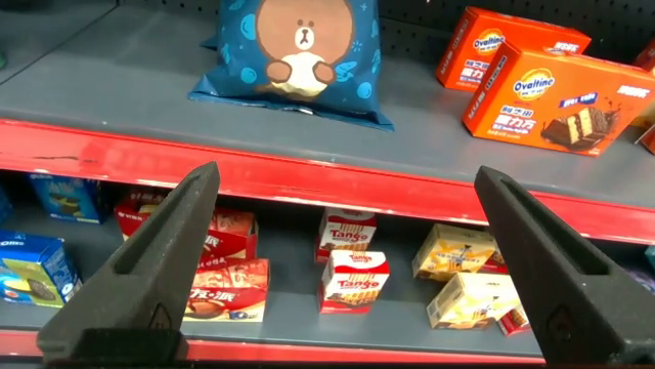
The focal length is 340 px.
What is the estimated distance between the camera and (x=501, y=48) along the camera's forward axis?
1.170 ft

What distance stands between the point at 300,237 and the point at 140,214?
31.1cm

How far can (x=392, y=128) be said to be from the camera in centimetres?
37.5

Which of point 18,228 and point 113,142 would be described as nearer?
point 113,142

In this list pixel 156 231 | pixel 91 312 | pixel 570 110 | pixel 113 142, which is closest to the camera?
pixel 91 312

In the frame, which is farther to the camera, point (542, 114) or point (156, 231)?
point (542, 114)

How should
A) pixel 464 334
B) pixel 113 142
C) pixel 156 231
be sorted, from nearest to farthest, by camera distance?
pixel 156 231 → pixel 113 142 → pixel 464 334

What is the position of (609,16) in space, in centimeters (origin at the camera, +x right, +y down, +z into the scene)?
(46.6, -27.3, 54.1)

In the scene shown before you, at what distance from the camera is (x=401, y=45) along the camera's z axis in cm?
54.2

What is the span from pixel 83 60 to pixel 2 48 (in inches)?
2.82

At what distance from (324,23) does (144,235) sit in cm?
27.6

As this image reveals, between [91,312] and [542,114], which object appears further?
[542,114]

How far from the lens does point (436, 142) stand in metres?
0.373

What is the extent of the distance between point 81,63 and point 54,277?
0.337 meters

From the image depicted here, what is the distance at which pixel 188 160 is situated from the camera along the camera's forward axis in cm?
29.2

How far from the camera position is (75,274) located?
0.535 meters

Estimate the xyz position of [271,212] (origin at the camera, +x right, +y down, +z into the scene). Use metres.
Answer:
(-0.122, 0.066, 0.747)

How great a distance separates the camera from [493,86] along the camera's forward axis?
36.5 cm

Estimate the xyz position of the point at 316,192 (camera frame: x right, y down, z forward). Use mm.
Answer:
(-9, 9, 327)

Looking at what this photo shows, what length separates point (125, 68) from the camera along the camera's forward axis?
35.1cm

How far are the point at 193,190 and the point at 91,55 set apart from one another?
0.359 meters

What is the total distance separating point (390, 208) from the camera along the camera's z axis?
1.130 feet

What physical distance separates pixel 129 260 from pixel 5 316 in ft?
2.144
